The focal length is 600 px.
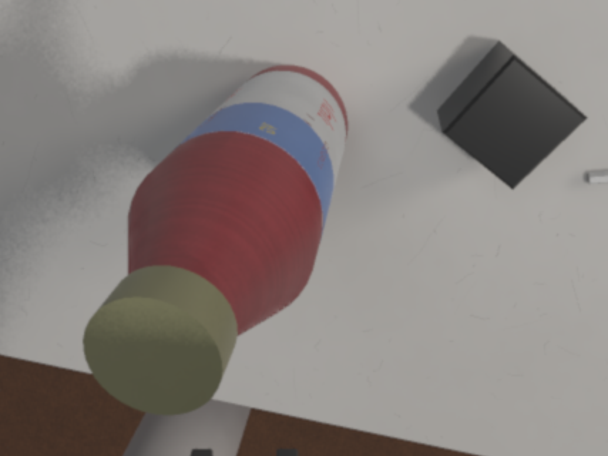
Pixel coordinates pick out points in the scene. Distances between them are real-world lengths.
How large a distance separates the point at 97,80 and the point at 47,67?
0.025 metres

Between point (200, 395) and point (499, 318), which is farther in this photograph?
point (499, 318)

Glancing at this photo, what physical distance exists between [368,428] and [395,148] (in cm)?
17.2

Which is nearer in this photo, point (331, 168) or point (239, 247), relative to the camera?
point (239, 247)

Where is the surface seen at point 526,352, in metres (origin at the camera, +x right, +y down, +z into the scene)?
(0.117, 0.066, 0.317)

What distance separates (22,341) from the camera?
36.3cm

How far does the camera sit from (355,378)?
340 millimetres

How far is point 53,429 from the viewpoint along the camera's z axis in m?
1.385

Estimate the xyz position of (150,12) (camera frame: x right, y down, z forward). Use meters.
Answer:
(-0.069, -0.096, 0.269)

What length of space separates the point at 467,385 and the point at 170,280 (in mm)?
251

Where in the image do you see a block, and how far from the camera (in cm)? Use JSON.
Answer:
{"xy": [507, 116], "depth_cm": 23.0}

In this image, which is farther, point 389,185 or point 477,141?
point 389,185

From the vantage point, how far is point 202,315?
0.119 m

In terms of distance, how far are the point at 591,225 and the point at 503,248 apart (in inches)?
1.59

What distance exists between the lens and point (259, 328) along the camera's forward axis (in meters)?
0.334

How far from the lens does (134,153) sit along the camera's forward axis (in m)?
0.299

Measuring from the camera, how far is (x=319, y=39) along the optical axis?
264 mm

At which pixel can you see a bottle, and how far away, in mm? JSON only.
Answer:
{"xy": [219, 240], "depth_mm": 140}

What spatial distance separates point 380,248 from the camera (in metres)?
0.303
